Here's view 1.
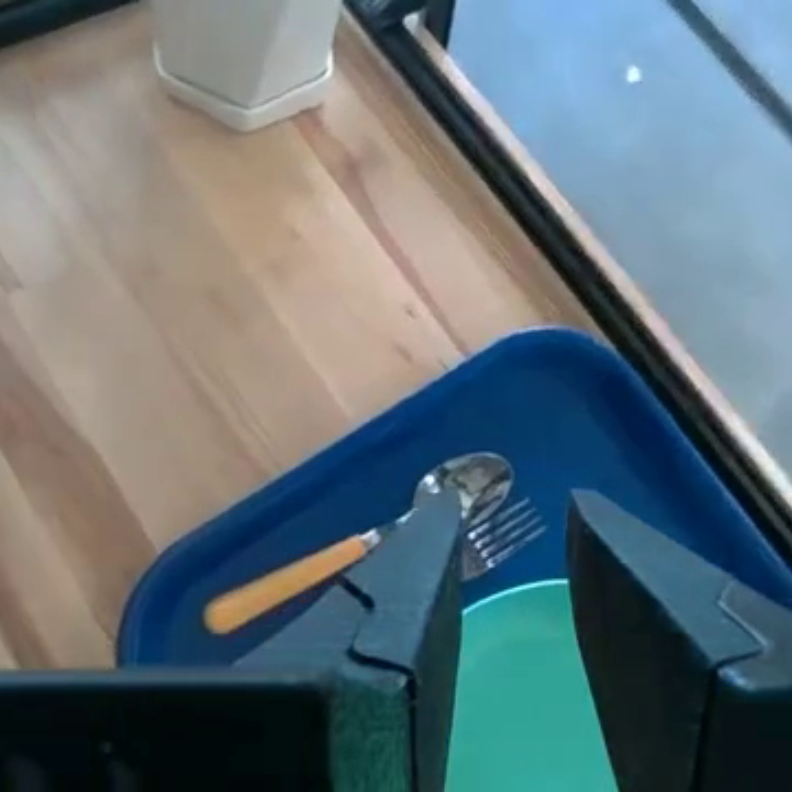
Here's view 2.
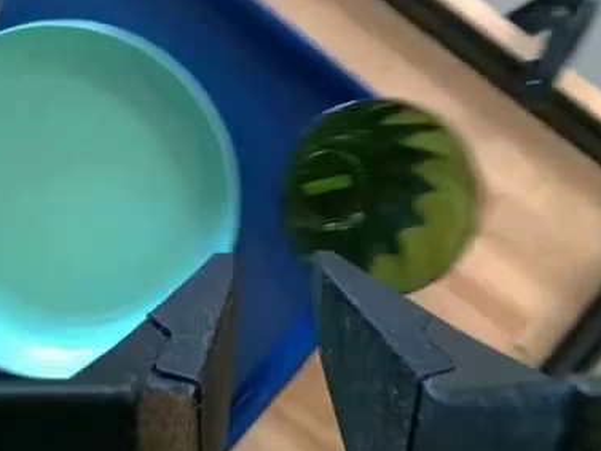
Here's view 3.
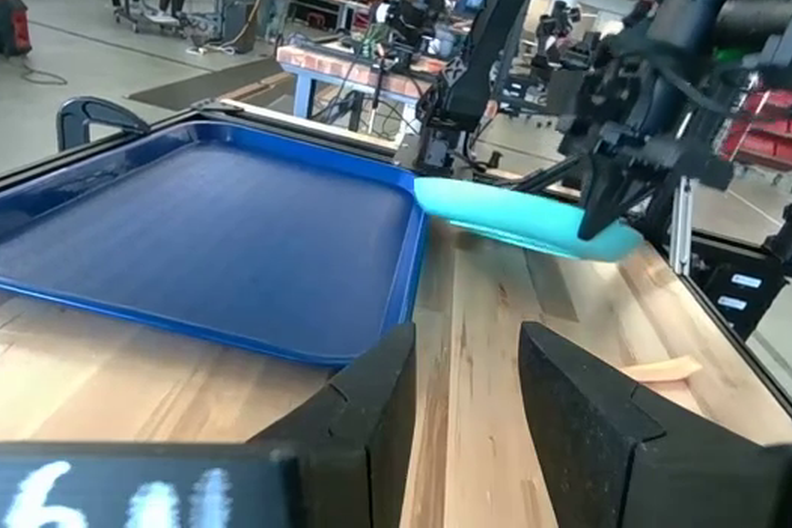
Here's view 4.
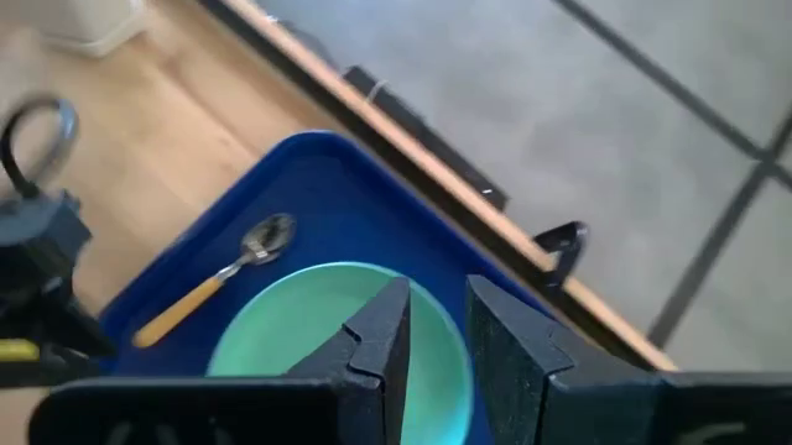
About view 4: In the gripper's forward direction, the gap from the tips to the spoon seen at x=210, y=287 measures 10.7 inches.
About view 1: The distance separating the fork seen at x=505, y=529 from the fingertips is 13.5 inches.
